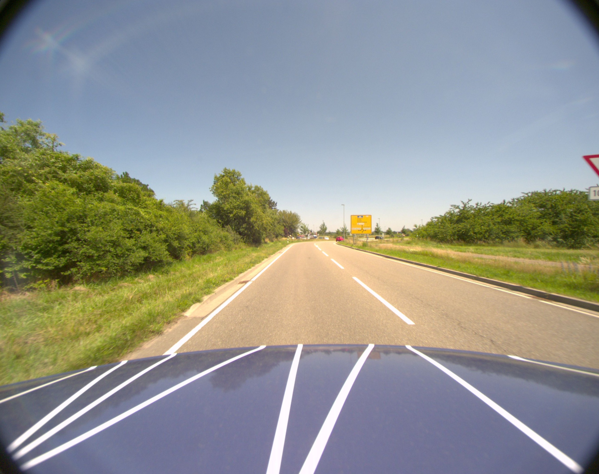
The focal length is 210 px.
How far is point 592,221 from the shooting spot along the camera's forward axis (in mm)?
25526

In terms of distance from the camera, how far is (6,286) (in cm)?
560

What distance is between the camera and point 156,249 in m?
8.41

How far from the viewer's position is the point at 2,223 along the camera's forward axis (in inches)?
215

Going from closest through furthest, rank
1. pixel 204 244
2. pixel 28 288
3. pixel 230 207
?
pixel 28 288 → pixel 204 244 → pixel 230 207

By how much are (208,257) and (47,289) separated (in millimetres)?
8089

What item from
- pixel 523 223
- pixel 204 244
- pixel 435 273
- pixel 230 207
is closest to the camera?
pixel 435 273

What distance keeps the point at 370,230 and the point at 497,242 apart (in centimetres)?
1706

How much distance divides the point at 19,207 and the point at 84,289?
337 centimetres

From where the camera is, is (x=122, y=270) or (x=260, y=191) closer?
(x=122, y=270)

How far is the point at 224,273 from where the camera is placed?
928cm

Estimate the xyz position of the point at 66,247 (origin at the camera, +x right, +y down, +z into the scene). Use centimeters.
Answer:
(-702, 25, 631)

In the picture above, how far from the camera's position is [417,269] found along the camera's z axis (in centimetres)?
1045

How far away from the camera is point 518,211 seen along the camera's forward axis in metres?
33.6

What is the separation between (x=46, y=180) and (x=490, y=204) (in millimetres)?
46822

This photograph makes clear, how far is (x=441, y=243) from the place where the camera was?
3939 centimetres

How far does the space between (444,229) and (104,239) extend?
40570 millimetres

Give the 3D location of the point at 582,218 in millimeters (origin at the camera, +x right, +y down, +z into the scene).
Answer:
(35835, -2705, 26788)

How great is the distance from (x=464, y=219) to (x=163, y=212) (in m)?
40.2

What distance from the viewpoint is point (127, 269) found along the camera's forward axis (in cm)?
715

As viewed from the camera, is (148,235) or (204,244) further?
(204,244)

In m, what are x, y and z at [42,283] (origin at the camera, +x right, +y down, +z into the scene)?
(-7.12, 1.21, 5.79)

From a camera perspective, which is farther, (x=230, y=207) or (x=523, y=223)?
(x=523, y=223)
